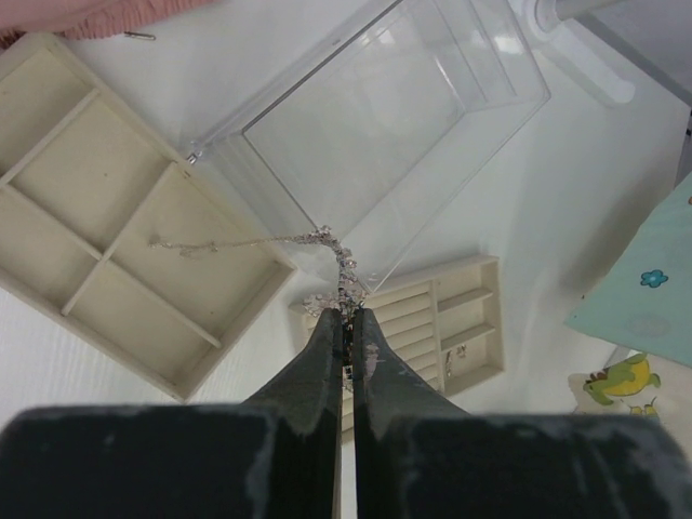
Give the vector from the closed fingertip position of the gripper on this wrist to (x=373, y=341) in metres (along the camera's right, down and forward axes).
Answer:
(0.005, 0.000, -0.038)

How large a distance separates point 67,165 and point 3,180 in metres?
0.038

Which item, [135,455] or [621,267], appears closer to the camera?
[135,455]

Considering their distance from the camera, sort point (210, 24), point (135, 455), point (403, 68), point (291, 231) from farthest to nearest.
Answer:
point (403, 68), point (291, 231), point (210, 24), point (135, 455)

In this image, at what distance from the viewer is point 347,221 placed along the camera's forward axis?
422mm

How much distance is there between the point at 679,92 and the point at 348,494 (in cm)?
82.4

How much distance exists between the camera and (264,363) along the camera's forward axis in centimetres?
39.8

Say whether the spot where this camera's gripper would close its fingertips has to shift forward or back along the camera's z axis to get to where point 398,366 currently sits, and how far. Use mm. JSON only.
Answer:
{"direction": "back", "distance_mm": 53}

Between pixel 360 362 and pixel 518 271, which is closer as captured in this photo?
pixel 360 362

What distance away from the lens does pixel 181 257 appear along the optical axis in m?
0.351

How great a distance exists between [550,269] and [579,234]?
0.217 feet

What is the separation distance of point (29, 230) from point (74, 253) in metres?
0.029

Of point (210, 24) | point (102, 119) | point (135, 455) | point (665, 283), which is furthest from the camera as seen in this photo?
point (665, 283)

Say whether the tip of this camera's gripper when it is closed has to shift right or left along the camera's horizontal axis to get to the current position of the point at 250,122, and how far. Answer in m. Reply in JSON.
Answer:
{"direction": "left", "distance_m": 0.056}

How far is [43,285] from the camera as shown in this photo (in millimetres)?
309

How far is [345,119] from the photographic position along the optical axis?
16.08 inches

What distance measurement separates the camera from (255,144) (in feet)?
1.223

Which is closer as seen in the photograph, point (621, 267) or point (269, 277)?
point (269, 277)

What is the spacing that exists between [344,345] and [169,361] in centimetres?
28.2

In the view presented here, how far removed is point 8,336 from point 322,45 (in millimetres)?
316

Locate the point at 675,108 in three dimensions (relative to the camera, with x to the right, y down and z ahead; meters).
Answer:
(0.481, -0.220, 0.667)

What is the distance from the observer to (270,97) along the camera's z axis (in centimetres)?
37.4

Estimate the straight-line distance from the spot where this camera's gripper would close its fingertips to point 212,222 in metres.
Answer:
0.239

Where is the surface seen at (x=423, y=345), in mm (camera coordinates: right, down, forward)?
(77, 86, 464)

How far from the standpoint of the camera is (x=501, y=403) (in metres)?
0.555

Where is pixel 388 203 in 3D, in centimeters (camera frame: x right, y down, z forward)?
(4.0, -5.2, 44.1)

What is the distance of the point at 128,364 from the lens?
12.67 inches
